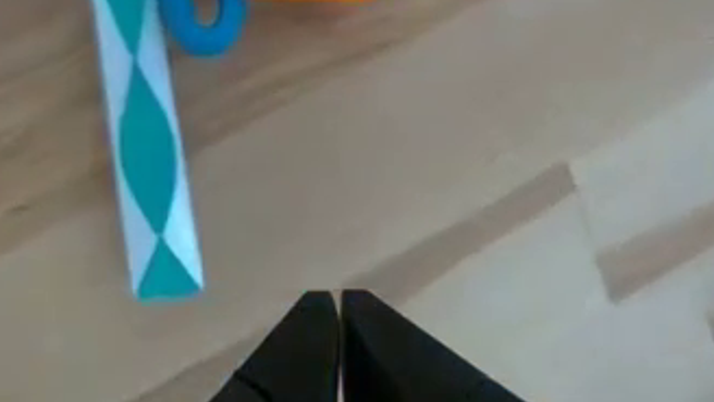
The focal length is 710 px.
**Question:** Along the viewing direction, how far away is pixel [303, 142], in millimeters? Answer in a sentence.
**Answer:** Seen from the camera, pixel [303, 142] lies at a depth of 151 millimeters.

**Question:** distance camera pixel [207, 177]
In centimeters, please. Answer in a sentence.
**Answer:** The camera sees pixel [207, 177] at a depth of 15 centimeters.

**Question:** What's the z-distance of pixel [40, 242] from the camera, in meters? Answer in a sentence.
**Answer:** From the viewpoint of this photo, pixel [40, 242] is 0.14 meters away.

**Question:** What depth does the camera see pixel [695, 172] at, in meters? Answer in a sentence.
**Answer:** The distance from the camera to pixel [695, 172] is 0.19 meters.

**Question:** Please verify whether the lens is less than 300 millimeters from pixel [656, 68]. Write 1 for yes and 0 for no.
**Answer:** 1

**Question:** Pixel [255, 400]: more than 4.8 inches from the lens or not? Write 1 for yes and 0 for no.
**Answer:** 0

